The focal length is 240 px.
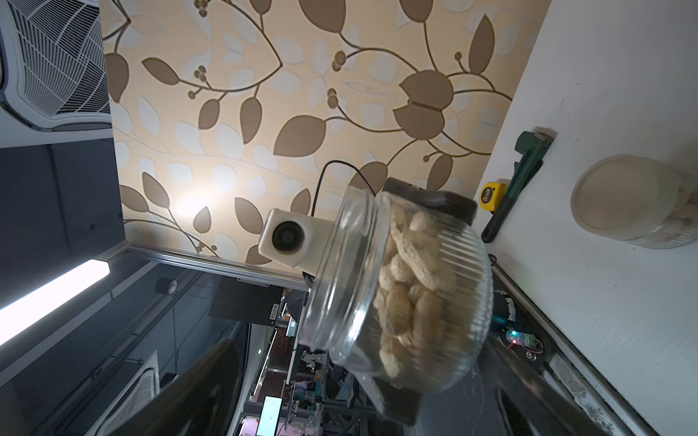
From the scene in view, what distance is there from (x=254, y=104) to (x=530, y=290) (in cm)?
70.4

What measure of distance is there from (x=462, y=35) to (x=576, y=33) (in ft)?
0.731

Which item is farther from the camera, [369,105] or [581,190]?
[369,105]

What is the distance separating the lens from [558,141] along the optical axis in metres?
0.405

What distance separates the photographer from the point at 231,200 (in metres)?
0.732

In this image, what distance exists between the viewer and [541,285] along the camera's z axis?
387 mm

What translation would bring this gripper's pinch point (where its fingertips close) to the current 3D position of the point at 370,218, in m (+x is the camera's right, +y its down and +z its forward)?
(0.006, -0.049, 0.004)

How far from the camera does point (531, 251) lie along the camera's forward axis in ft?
1.373

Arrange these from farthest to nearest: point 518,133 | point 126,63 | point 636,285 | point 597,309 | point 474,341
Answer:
point 126,63 > point 518,133 > point 597,309 > point 636,285 > point 474,341

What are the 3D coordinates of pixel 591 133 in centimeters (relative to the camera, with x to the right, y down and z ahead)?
(34.2, -10.7, 35.3)

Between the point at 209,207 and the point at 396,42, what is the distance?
669 mm

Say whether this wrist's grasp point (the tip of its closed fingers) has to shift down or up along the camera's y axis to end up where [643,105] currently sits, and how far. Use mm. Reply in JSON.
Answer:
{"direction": "up", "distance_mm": 173}

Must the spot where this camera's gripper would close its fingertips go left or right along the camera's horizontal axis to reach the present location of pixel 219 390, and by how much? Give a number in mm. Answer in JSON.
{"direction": "left", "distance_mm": 50}

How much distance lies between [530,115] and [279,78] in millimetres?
558

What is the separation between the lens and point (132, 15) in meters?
0.570

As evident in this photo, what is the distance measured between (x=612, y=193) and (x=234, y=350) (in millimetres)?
352

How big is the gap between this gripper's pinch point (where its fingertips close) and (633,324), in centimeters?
35.7

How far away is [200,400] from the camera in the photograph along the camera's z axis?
0.262 feet

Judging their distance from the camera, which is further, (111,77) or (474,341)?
(111,77)

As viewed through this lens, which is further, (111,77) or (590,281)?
(111,77)

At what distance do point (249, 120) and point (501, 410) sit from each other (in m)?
0.711

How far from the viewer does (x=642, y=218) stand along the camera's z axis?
22.1cm

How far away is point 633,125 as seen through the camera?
0.991 ft

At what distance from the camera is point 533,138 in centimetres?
43.3

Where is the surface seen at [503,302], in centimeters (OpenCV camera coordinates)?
(26.0, 14.4, 42.6)

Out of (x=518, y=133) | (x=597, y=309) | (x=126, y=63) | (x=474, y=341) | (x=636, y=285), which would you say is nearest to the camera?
(x=474, y=341)

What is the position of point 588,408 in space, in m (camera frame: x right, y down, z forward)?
(0.280, 0.220, 0.293)
